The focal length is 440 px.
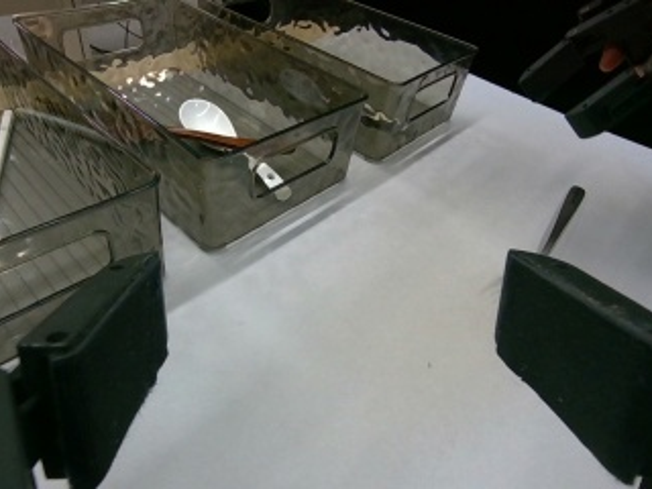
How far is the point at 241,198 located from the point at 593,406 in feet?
0.776

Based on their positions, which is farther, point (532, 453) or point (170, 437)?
point (532, 453)

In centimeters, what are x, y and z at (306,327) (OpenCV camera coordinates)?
(-1.2, 5.0, 26.8)

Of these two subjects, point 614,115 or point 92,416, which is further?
point 614,115

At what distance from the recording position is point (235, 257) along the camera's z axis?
29.8cm

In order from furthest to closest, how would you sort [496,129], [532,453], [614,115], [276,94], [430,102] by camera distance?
[496,129] → [430,102] → [276,94] → [614,115] → [532,453]

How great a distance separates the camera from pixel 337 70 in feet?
1.254

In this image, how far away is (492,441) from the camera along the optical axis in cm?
23.7

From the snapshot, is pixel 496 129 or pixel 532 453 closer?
pixel 532 453

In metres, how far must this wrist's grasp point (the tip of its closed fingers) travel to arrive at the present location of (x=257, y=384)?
0.145

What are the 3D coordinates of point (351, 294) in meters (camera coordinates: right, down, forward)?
(0.016, 0.033, 0.293)

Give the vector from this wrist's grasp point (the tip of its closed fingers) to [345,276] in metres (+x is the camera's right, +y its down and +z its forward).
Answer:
(0.011, 0.014, 0.190)

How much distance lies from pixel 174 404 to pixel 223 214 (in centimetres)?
11.7

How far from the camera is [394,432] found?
0.231 meters

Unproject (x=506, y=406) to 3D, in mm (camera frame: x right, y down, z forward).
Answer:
(101, 91, 254)

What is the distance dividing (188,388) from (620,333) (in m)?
0.205

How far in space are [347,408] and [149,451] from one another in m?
0.100

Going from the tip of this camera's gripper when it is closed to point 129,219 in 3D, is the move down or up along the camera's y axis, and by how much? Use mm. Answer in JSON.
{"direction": "up", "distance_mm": 21}

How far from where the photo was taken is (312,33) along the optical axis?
56.5cm

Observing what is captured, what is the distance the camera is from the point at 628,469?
0.232 feet

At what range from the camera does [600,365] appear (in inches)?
2.91

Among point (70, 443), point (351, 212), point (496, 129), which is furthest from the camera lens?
point (496, 129)

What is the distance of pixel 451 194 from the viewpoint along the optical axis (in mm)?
395

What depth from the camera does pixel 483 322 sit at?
0.967 ft

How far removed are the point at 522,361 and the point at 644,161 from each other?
52.6 cm

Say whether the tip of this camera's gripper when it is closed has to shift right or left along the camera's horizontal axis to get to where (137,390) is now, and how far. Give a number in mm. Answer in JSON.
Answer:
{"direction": "left", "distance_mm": 38}

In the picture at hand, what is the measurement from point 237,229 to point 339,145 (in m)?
0.103
